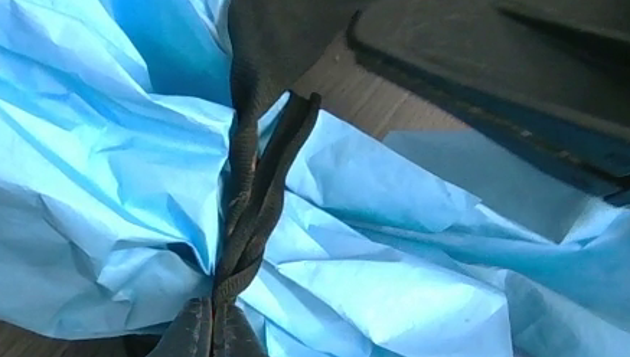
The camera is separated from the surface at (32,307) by 13cm.
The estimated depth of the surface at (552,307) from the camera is 18cm.
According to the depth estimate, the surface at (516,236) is 18cm from the camera.
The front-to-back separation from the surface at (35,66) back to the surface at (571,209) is 7cm.
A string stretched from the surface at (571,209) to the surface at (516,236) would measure 2cm.
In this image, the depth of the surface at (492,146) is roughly 21cm.
